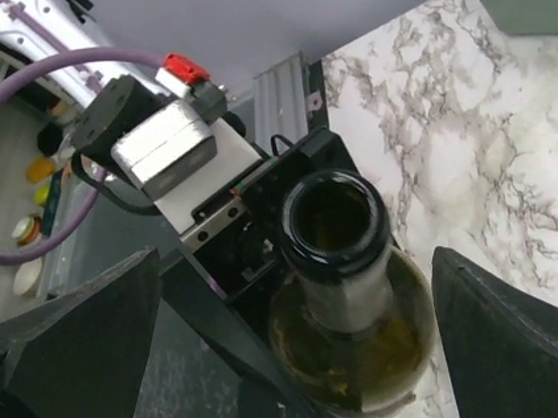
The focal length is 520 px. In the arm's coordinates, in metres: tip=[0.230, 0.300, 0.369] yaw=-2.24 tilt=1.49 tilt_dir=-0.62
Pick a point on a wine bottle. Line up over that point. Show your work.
Wine bottle: at (353, 327)
Spot straight below the gripper: (383, 323)
Error right in the picture ≈ -0.003 m
Error up in the picture ≈ -0.006 m
Picture right, in the arm's axes = (cos(yaw), sin(yaw)) = (cos(-2.24), sin(-2.24)) = (-0.620, -0.784)
Picture up, in the arm's axes = (-sin(yaw), cos(yaw)) = (0.784, -0.620)
Move = error right * picture right + error up * picture up = -0.003 * (-0.620, -0.784) + (-0.006) * (0.784, -0.620) = (-0.003, 0.006) m
New position = tip + move = (0.230, 0.300) + (-0.003, 0.006) = (0.227, 0.306) m
Length of the move = sqrt((-0.003)^2 + 0.006^2) = 0.007 m
Lined up before the move (within 0.02 m)? 0.007 < 0.02, so yes
